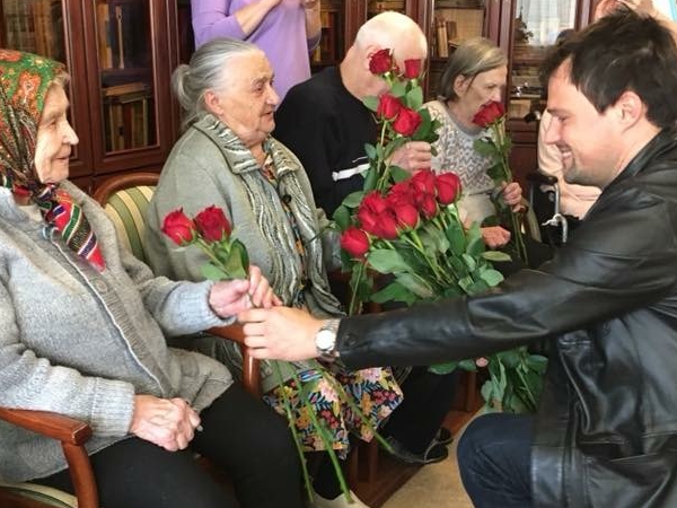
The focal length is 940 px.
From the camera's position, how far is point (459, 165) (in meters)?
2.98

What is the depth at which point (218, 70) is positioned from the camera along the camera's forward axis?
82.1 inches

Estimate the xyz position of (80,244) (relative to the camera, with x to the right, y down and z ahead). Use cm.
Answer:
(-46, -2, 168)

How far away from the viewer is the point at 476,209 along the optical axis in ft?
9.76

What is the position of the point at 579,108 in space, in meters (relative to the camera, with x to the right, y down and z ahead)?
(0.39, -0.23, 1.52)

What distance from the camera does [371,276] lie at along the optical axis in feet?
7.43

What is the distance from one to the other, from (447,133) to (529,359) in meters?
1.38

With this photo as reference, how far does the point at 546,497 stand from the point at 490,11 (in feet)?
9.90

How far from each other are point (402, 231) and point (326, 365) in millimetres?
588

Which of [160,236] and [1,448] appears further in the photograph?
[160,236]

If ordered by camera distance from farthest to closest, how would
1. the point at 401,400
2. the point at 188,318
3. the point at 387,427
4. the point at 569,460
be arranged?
the point at 387,427
the point at 401,400
the point at 188,318
the point at 569,460

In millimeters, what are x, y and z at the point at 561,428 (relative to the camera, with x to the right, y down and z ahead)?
(354, 277, 1478)

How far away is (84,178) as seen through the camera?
8.84 feet

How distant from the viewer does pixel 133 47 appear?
2.80 metres

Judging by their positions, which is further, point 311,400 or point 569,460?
point 311,400

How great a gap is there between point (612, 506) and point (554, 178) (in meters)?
1.80

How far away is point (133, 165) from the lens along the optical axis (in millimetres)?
2843

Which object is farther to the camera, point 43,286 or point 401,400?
point 401,400

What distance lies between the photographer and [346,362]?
4.91 ft

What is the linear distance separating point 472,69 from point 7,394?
1902 mm

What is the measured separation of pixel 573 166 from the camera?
5.16ft

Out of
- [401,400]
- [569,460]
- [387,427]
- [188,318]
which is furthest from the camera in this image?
[387,427]

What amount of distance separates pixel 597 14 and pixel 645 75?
8.02 ft
